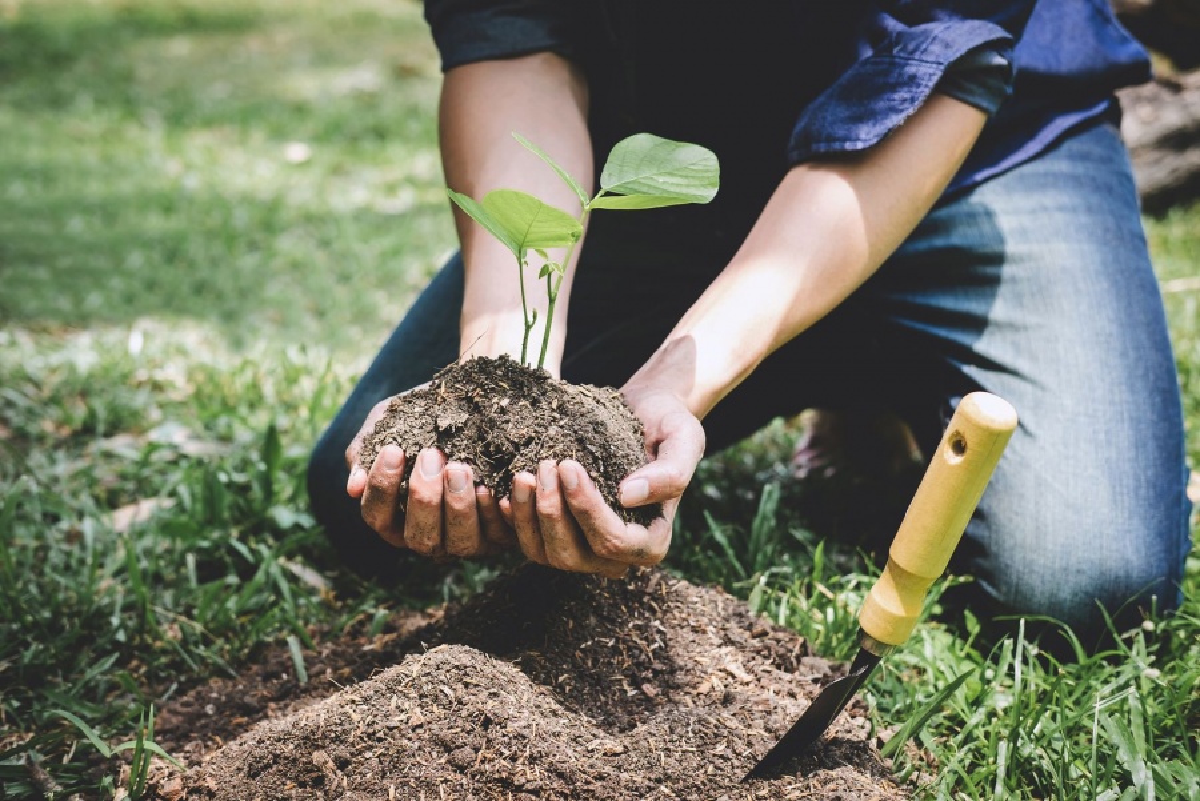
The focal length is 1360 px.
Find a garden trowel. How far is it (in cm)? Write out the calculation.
Position in the image: (911, 560)
Endpoints: (770, 776), (1002, 400)
Size in pixels = √((1002 − 770)² + (776 − 400)²) = 442 px
Actual size ≈ 22.8 cm
Depth = focal length × actual size / size in pixels = 1360 × 22.8 / 442 = 70.2 cm
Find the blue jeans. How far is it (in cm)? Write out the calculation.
Position in the image: (916, 357)
Endpoints: (396, 331), (1176, 391)
Size in pixels = √((1176 − 396)² + (391 − 331)²) = 782 px
Actual size ≈ 58.7 cm
Depth = focal length × actual size / size in pixels = 1360 × 58.7 / 782 = 102.1 cm
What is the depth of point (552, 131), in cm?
97.7
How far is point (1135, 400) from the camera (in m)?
0.971
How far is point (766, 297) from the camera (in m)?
0.870
